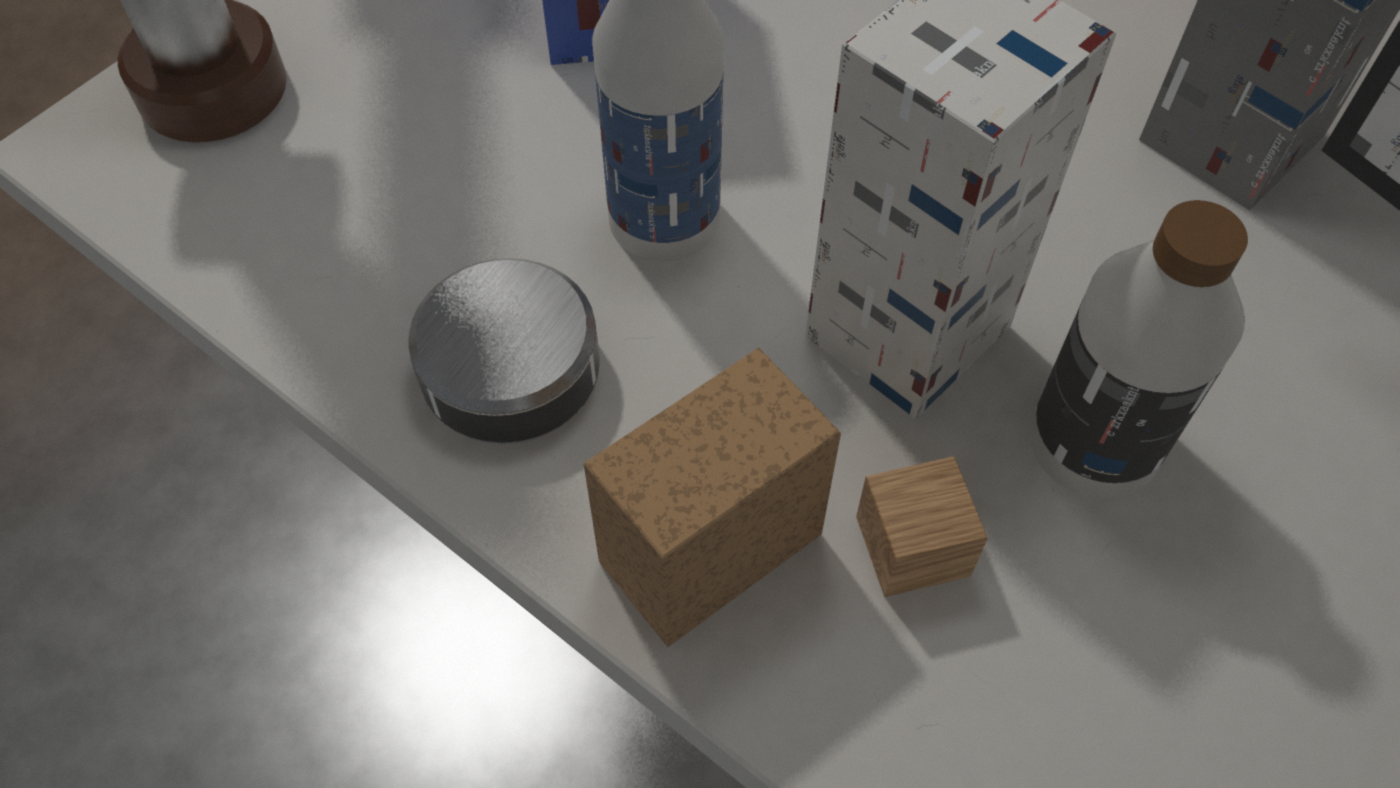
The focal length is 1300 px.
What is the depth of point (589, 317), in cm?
59.1
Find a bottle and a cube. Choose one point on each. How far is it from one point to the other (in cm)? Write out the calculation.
Bottle: at (1142, 354), depth ≈ 49.0 cm
Cube: at (920, 526), depth ≈ 52.9 cm
Difference across the image ≈ 10.4 cm
Depth difference = 52.9 − 49.0 = 3.9 cm
Distance = √(difference across the image² + depth difference²) = √(10.4² + 3.9²) = 11.1 cm
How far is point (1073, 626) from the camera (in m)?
0.549
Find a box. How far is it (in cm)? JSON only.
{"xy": [712, 494], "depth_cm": 47.9}
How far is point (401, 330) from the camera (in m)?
0.627
